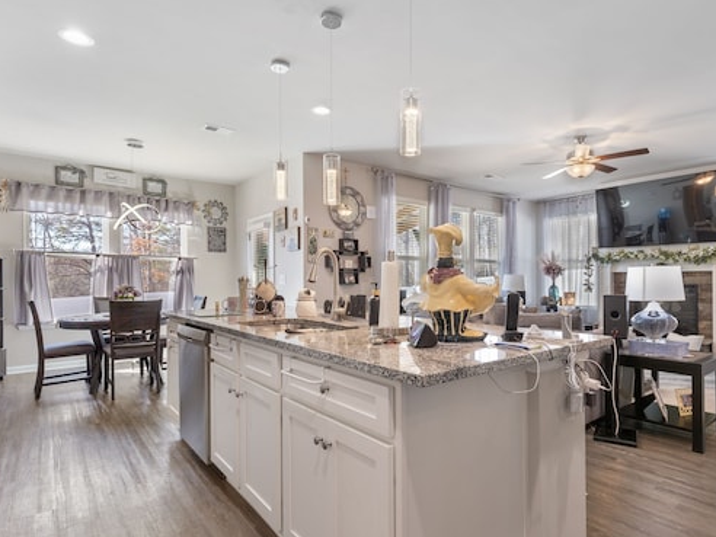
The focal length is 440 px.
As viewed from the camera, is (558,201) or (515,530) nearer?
(515,530)

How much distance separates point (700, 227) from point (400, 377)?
20.9 ft

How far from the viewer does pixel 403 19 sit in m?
2.59

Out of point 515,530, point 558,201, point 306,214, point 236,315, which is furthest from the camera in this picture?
point 558,201

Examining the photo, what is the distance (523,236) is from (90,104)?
22.3ft

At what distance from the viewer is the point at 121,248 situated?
20.4 feet

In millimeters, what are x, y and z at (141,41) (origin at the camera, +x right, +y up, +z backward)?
(-1359, 1433, -2905)

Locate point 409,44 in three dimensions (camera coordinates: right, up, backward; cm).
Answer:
(34, 143, -285)

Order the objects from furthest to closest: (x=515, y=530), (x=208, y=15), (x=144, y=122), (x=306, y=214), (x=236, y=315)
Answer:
(x=306, y=214) > (x=144, y=122) > (x=236, y=315) > (x=208, y=15) > (x=515, y=530)

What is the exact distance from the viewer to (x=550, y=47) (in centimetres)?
287

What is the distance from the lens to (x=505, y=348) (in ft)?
5.09

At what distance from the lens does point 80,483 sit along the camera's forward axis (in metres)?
2.50

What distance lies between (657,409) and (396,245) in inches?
152

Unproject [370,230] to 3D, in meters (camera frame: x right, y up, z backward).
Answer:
(0.18, 0.51, -5.98)

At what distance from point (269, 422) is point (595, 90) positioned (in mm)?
3484

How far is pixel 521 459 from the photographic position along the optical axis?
153 centimetres

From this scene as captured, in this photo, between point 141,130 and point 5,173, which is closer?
point 141,130

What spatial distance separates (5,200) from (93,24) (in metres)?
3.78

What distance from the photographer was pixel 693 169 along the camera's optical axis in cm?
577

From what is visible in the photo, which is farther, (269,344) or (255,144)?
(255,144)

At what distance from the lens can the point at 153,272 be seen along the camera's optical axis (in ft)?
21.3

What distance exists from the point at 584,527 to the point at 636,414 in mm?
1880

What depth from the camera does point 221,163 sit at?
5.92 m
